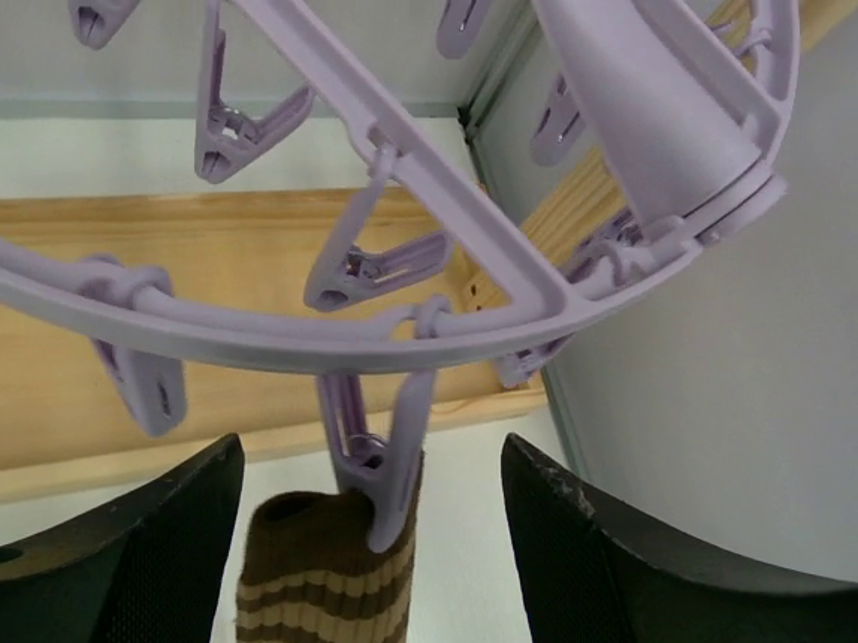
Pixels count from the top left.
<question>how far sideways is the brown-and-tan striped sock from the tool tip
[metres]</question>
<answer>left: 0.013 m</answer>
